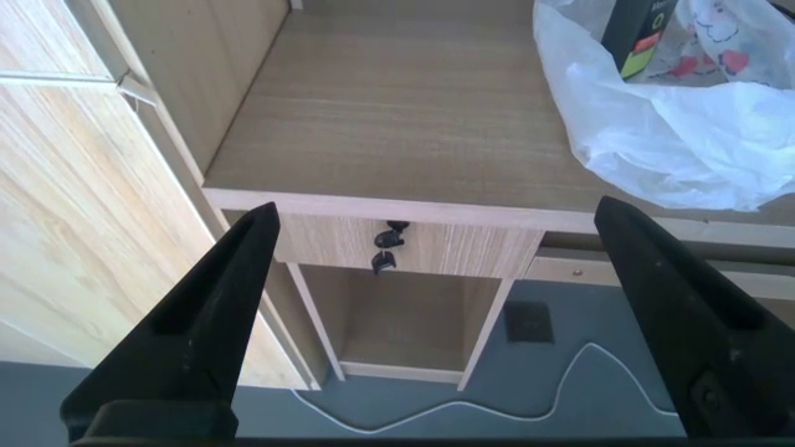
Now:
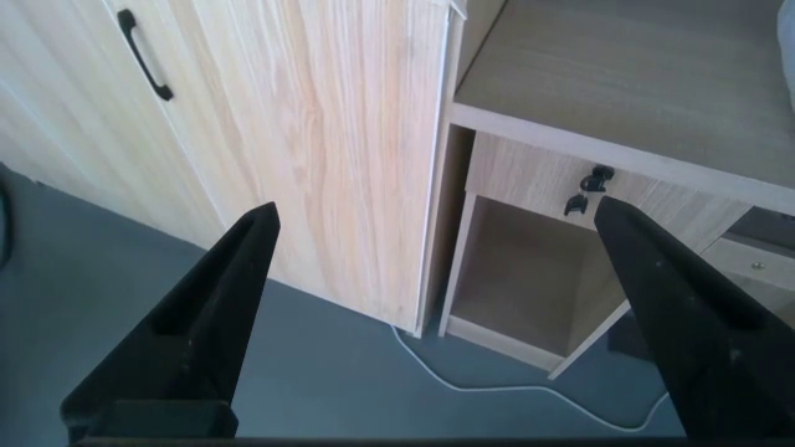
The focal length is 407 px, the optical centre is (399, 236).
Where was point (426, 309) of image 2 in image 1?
[312, 365]
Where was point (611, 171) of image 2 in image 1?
[404, 223]
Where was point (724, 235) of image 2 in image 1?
[538, 253]
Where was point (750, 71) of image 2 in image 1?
[528, 77]
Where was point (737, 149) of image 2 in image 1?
[516, 175]
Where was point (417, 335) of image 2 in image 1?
[316, 388]
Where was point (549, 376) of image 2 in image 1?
[458, 388]
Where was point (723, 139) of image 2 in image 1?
[502, 166]
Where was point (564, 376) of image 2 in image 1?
[471, 384]
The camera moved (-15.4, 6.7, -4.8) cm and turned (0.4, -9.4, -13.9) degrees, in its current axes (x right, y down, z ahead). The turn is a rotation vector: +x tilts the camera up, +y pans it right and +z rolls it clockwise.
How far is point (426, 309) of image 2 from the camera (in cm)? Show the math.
Same point in image 1: (312, 365)
Lens distortion: small
Without the rotation = (312, 365) rotated by (-0.4, 9.4, 13.9) degrees = (351, 348)
Disparity in x = 351 - 426 = -75 px
Pixels from centre = 351 - 399 = -48 px
Depth = (focal length * move right - pixels from centre * move ahead) / disparity = (407 * (-15.4) - (-48) * (-4.8)) / (-75) = (-6267.8 - 230.4) / (-75) = -6498.2 / (-75) = 86.6 cm
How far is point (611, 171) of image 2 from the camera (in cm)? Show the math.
Same point in image 1: (404, 223)
Lens distortion: small
Without the rotation = (404, 223) rotated by (-0.4, 9.4, 13.9) degrees = (474, 235)
Disparity in x = 474 - 611 = -137 px
Pixels from centre = 474 - 399 = 75 px
Depth = (focal length * move right - pixels from centre * move ahead) / disparity = (407 * (-15.4) - 75 * (-4.8)) / (-137) = (-6267.8 - (-360)) / (-137) = -5907.8 / (-137) = 43.1 cm
